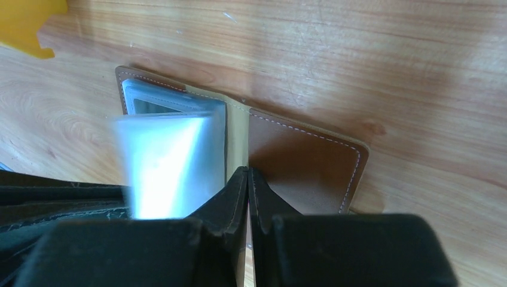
[INFO] the yellow bin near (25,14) camera depth (millimeters): 150
[INFO] the yellow bin left-right relation to gripper: left
